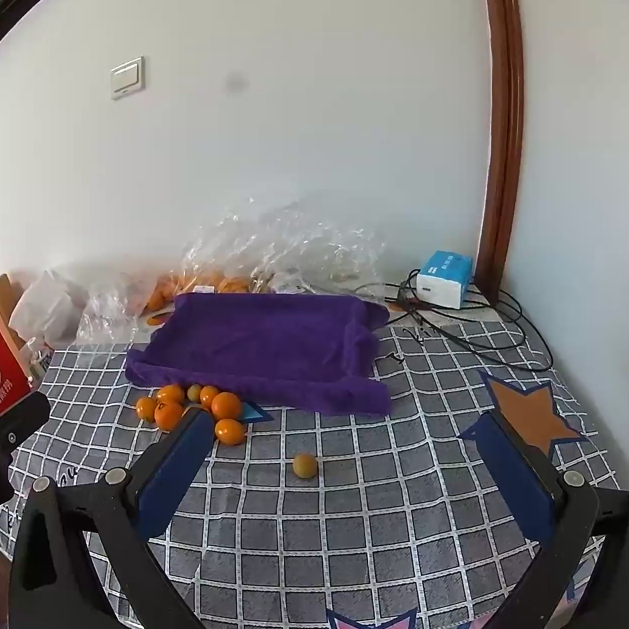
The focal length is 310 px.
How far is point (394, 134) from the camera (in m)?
0.537
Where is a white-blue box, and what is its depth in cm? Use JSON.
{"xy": [443, 280], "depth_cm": 54.3}
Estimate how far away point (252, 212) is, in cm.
59.3
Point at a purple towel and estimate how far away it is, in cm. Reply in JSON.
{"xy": [281, 350], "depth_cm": 46.5}
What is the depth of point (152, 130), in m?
0.468
